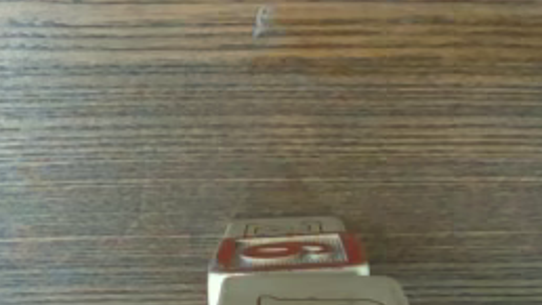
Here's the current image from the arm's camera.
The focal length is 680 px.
How far back from the lens is the point at x=9, y=268, in cm? Roughly is fine.
18cm
How far back from the lens is the point at x=45, y=287, in cm? Roughly is fine.
18cm
How far back from the lens is the point at x=385, y=108, in cm? Roughly is fine.
18cm
How far back from the lens is the point at x=501, y=213, in cm? Roughly is fine.
18cm
How far back from the lens is the point at x=513, y=47, in cm? Roughly is fine.
18cm
